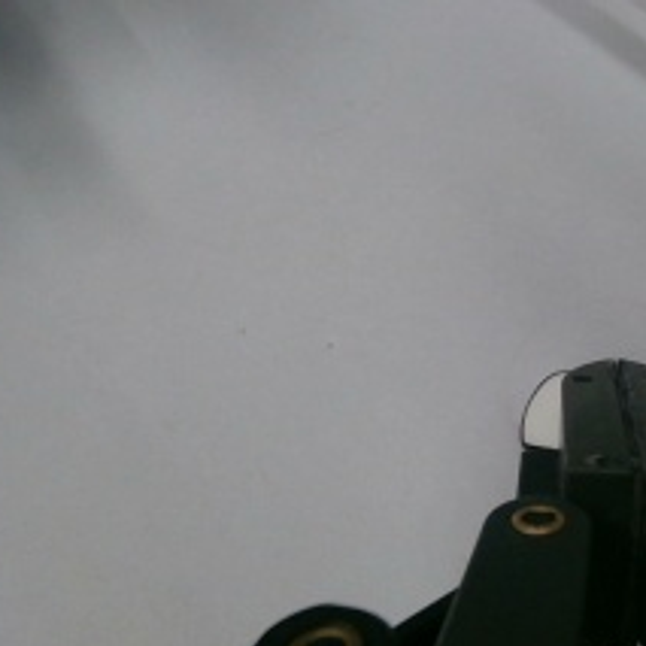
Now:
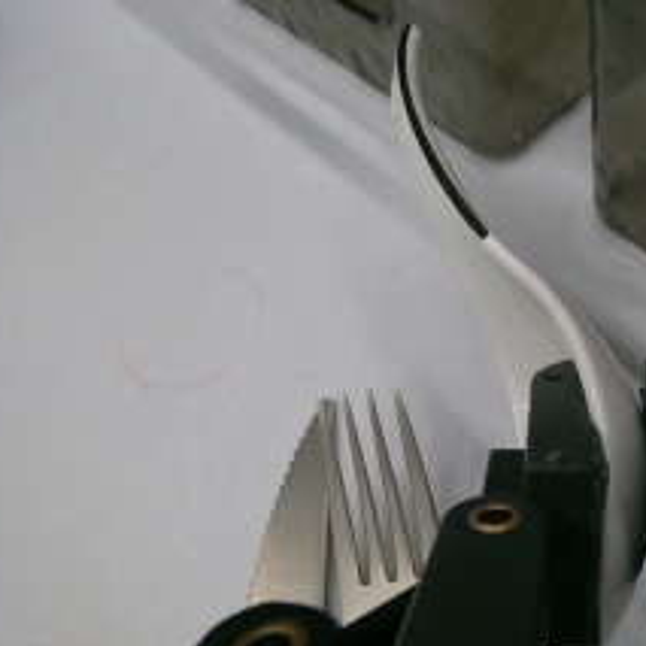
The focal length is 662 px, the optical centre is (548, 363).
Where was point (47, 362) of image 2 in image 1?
[410, 416]
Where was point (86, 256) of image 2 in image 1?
[444, 267]
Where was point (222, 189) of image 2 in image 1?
[622, 190]
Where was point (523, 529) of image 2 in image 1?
on the gripper
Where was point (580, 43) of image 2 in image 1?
out of view
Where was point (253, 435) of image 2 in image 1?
out of view
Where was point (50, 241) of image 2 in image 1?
[393, 240]
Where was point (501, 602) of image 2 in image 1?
on the gripper
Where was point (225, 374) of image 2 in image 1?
out of view
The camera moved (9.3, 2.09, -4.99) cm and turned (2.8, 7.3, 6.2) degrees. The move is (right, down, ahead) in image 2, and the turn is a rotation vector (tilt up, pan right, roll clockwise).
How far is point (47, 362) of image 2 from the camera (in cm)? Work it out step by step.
In image 1: (410, 416)
Lens distortion: small
With the camera's turn undone = (410, 416) rotated by (-2.8, -7.3, -6.2) degrees = (327, 471)
Parallax in x = 327 − 47 = 280 px
Pixels from centre = 327 − 548 = -221 px
Depth = (focal length × move right − pixels from centre × move ahead) / parallax = (662 × 9.3 − (-221) × (-4.99)) / 280 = (6156.6 − 1102.79) / 280 = 5053.81 / 280 = 18.0 cm
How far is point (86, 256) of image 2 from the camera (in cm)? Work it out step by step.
In image 1: (444, 267)
Lens distortion: small
With the camera's turn undone = (444, 267) rotated by (-2.8, -7.3, -6.2) degrees = (348, 314)
Parallax in x = 348 − 86 = 262 px
Pixels from centre = 348 − 548 = -200 px
Depth = (focal length × move right − pixels from centre × move ahead) / parallax = (662 × 9.3 − (-200) × (-4.99)) / 262 = (6156.6 − 998) / 262 = 5158.6 / 262 = 19.7 cm
